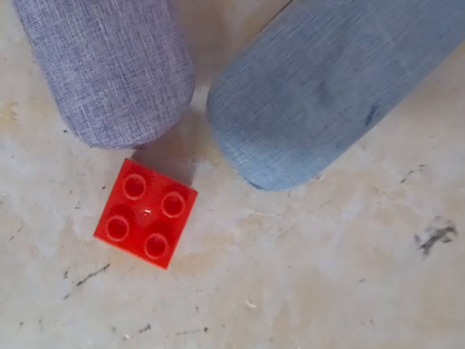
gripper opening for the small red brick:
32 millimeters
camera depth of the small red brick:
172 millimeters
